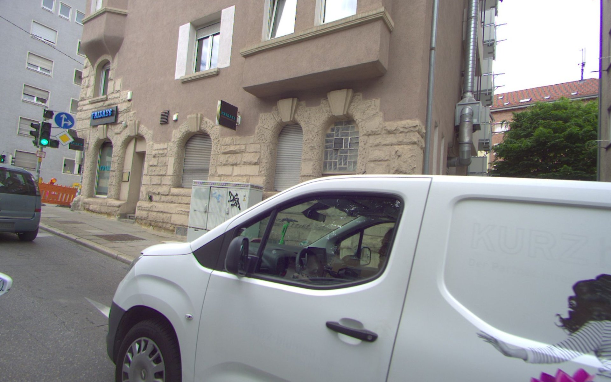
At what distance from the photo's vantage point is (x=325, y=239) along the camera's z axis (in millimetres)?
3261

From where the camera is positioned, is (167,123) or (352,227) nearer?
(352,227)

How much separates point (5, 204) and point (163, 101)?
19.2ft

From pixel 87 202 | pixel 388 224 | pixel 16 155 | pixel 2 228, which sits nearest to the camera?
pixel 388 224

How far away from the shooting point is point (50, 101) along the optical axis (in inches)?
1093

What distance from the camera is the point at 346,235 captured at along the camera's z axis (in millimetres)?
3182

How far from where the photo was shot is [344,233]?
3127 millimetres

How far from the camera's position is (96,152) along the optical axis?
13.1 metres

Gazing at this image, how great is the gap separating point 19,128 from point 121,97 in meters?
22.0

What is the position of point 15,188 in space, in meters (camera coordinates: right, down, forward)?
(-5.72, -0.21, 6.17)

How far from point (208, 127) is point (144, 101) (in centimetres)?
374

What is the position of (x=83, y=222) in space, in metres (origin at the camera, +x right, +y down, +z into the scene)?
(-7.16, 0.71, 10.07)

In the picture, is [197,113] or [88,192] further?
[88,192]

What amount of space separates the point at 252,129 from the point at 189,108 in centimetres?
284

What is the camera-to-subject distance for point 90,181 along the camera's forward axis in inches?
512

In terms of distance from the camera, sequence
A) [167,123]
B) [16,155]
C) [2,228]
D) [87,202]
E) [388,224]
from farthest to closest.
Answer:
[16,155] > [87,202] > [167,123] > [2,228] > [388,224]

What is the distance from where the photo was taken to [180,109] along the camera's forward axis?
1018cm

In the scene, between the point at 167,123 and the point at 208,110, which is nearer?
the point at 208,110

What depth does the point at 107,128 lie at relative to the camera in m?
12.5

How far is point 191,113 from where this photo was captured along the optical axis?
987 centimetres

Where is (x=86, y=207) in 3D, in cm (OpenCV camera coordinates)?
(-889, 31, 1269)

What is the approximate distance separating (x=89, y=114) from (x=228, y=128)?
8754 millimetres

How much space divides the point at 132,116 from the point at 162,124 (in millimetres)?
1877
